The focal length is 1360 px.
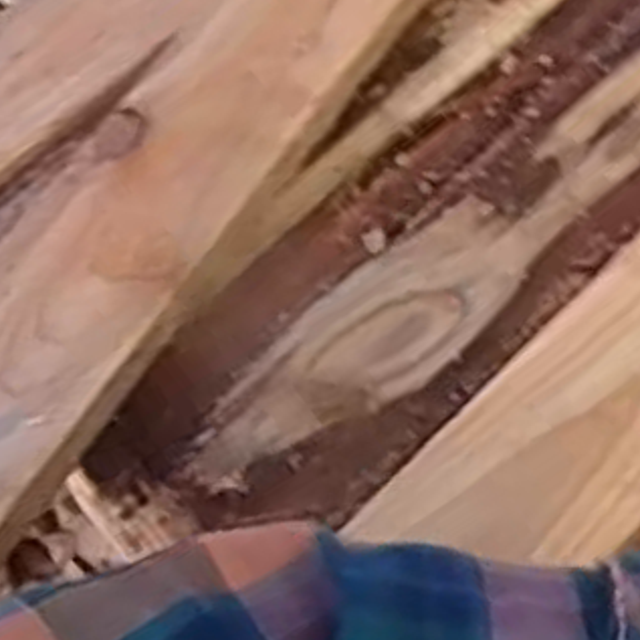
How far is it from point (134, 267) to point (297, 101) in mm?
94

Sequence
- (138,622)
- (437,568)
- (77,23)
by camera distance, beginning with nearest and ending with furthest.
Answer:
(138,622) → (437,568) → (77,23)

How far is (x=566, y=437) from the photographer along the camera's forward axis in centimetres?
45.7

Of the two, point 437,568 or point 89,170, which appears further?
point 89,170

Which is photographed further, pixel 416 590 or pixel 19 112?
pixel 19 112

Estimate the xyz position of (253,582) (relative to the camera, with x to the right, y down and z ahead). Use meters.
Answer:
(-0.015, 0.062, 0.329)

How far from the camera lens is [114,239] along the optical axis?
0.509 metres

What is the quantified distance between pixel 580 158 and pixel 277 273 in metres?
0.124

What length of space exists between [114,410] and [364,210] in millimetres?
119

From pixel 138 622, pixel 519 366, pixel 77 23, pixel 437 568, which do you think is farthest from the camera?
pixel 77 23

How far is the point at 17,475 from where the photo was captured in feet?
1.536

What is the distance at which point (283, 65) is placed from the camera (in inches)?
21.27

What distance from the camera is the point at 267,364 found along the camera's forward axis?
1.623 ft

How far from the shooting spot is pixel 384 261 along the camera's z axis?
19.98 inches

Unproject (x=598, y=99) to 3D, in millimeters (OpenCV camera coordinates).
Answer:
(109, -87, 526)

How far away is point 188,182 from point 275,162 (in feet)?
0.111

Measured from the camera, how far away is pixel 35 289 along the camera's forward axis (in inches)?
19.79

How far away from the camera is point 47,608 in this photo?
0.299m

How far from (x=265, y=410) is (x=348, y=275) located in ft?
0.204

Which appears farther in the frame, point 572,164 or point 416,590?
point 572,164

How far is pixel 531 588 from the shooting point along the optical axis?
0.339 meters

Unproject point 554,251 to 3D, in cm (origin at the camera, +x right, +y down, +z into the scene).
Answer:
(8.6, -2.5, 49.5)

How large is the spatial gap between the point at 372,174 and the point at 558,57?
3.61 inches
